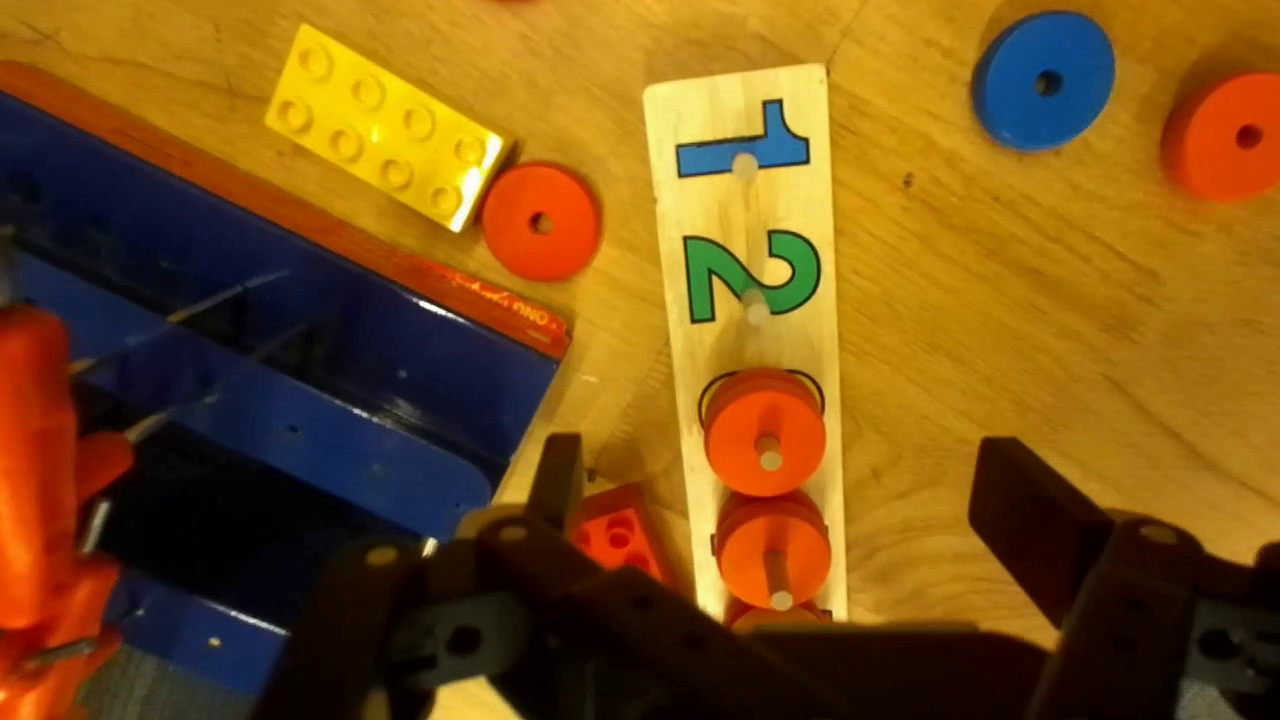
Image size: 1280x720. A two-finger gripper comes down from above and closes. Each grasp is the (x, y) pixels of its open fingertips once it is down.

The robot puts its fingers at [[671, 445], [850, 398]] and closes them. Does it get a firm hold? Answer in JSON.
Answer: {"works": true}

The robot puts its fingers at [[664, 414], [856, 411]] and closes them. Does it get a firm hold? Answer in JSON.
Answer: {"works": true}

